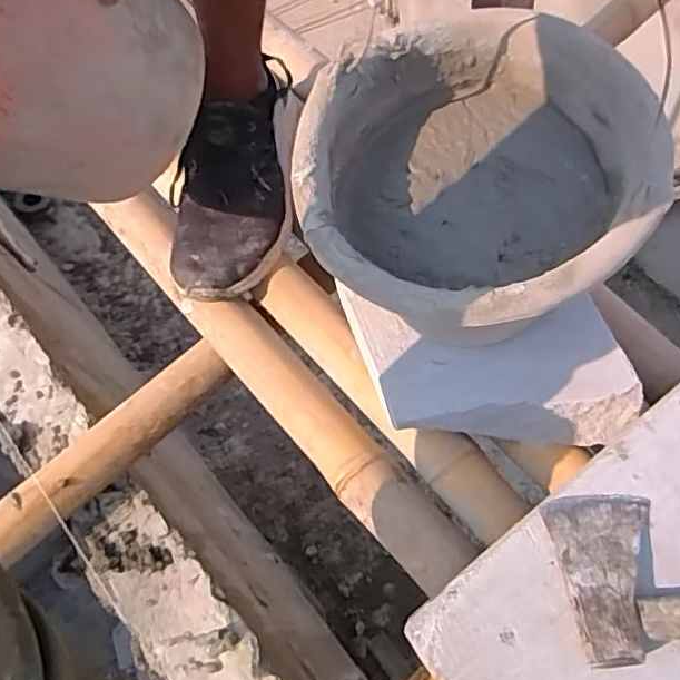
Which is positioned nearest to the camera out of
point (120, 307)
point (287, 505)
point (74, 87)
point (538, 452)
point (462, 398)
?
point (74, 87)

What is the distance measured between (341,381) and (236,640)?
278 millimetres

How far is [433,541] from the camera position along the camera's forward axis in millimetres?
546

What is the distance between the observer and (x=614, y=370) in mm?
504

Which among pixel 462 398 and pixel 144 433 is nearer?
pixel 462 398

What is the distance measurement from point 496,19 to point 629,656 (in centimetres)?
46.1

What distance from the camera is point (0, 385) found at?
81.8cm

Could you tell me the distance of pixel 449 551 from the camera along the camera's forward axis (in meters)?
0.541

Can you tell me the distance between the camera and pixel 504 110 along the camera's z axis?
0.502 m

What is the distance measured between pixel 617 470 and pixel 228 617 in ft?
1.370

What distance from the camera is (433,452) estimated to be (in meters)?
0.580

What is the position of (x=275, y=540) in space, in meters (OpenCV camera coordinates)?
(-0.119, 0.388, 1.251)

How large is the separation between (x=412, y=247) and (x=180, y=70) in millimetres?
228

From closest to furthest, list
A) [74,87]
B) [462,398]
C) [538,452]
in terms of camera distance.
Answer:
1. [74,87]
2. [462,398]
3. [538,452]

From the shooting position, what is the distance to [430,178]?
0.487m

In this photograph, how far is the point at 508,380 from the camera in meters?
0.514

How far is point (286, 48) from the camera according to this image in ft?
2.769

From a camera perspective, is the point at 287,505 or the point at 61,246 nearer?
the point at 287,505

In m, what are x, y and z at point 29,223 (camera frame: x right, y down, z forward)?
(-0.769, -0.292, 1.716)

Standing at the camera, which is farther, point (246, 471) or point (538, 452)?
point (246, 471)

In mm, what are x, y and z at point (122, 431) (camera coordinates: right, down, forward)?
(-223, 96, 699)

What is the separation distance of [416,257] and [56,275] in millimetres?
1351

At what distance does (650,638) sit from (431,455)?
236mm
